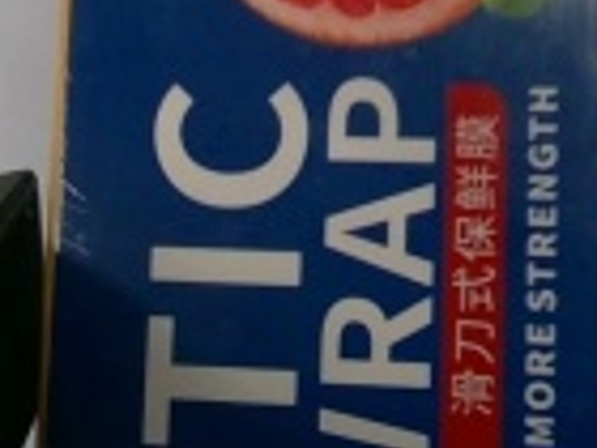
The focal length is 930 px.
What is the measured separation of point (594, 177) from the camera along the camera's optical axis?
8.5 centimetres

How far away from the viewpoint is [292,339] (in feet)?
0.29

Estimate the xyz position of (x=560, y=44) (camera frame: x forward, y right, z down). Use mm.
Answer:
(76, 21, -15)

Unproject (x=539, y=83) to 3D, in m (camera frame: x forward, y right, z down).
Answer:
(0.081, 0.021, -0.012)

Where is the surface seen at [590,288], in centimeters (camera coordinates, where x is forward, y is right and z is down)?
(8.5, 2.6, 0.6)

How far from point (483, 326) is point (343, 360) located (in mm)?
13

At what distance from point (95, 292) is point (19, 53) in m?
0.08

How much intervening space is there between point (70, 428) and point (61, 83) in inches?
1.12

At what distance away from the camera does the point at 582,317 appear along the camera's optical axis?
0.278 ft

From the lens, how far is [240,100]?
78mm

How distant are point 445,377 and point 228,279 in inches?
0.86

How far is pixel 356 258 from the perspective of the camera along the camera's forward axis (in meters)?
0.09

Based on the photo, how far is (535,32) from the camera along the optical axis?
0.244 ft

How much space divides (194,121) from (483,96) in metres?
0.03

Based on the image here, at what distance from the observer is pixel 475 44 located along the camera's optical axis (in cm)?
7.6

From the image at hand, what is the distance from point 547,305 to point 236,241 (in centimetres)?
2.9

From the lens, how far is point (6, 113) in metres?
0.15

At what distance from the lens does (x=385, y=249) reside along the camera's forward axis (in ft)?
0.28
